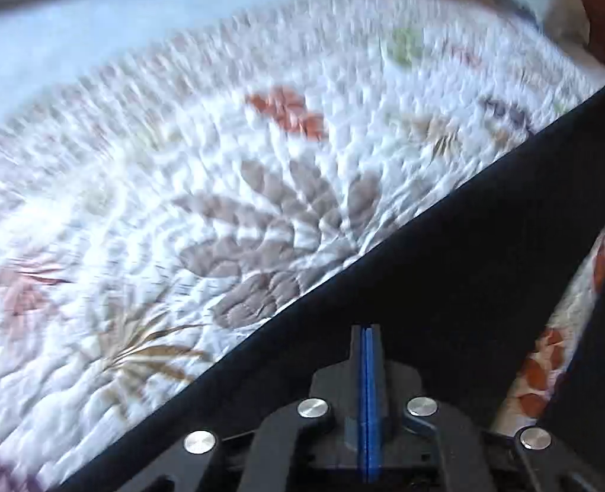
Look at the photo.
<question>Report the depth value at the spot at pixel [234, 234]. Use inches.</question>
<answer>~10.2 inches</answer>
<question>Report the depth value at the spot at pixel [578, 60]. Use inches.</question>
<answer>~23.4 inches</answer>
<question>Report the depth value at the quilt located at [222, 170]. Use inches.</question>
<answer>~11.7 inches</answer>
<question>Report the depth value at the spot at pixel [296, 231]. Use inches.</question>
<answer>~10.5 inches</answer>
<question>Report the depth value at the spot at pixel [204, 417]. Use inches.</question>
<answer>~7.2 inches</answer>
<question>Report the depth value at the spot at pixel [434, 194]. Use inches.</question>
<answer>~11.9 inches</answer>
